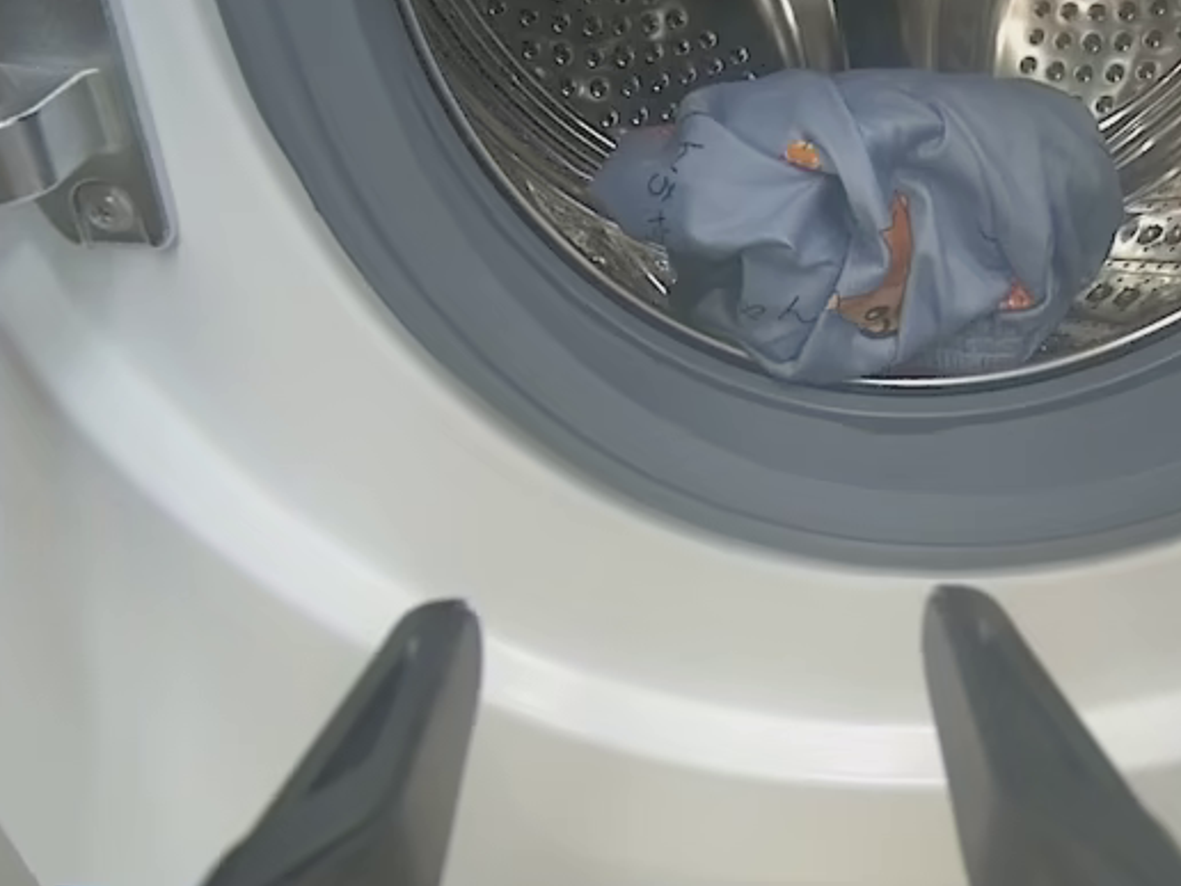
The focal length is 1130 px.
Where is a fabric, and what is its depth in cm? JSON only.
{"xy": [880, 207], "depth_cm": 31.2}
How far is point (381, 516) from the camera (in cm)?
29.4
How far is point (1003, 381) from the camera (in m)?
0.35
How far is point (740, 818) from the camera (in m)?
0.35
